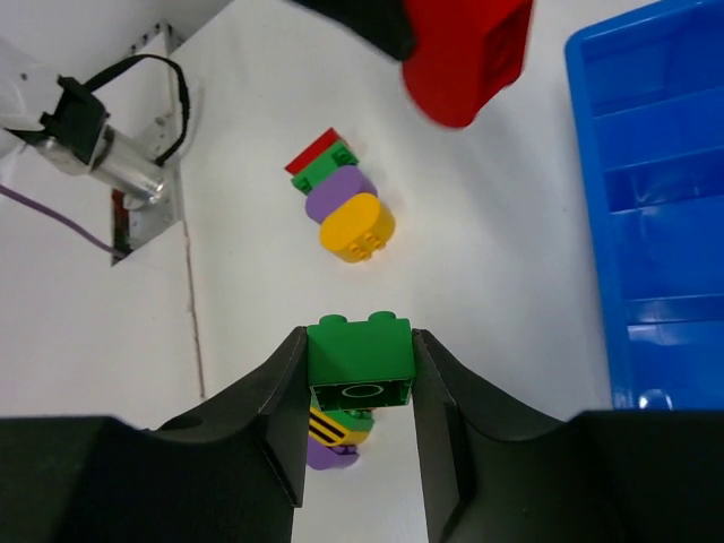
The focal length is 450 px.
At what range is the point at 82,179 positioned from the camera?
0.700 meters

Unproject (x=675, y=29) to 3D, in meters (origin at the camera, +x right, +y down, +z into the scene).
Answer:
(0.183, -0.148, 0.264)

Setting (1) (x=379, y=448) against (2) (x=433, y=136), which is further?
(2) (x=433, y=136)

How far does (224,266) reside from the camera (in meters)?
0.488

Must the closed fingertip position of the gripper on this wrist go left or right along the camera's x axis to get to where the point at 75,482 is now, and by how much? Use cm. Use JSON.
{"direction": "left", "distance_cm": 1.9}

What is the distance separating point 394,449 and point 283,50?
49.7cm

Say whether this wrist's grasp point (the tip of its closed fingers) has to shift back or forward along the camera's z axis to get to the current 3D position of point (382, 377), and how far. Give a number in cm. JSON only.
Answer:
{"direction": "back", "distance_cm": 2.1}

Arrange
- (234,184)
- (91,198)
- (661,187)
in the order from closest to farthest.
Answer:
(661,187) → (234,184) → (91,198)

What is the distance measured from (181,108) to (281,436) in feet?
2.132

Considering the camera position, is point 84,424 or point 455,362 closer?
point 84,424

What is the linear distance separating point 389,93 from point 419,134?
0.068 m

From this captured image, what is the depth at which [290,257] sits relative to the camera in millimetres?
446

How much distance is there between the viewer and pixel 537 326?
31.4 cm

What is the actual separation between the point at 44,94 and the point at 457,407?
21.23 inches

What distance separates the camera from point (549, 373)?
0.988 ft

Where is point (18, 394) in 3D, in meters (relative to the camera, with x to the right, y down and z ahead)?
(-0.476, 0.159, 0.595)

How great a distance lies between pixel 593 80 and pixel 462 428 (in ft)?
1.020

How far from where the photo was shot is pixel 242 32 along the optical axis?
0.627 m

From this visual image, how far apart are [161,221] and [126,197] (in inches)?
3.43

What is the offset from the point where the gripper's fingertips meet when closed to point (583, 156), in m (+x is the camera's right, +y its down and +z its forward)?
(0.124, -0.090, 0.102)

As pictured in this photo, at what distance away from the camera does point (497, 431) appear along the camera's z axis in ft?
0.220

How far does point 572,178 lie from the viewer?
33.6 centimetres

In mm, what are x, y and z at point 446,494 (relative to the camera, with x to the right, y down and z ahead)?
(14, 41, 84)

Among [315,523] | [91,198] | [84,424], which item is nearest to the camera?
[84,424]

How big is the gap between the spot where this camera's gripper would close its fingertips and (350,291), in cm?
25.2

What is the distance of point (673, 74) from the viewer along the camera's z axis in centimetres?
29.6

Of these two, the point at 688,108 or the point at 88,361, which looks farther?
the point at 88,361
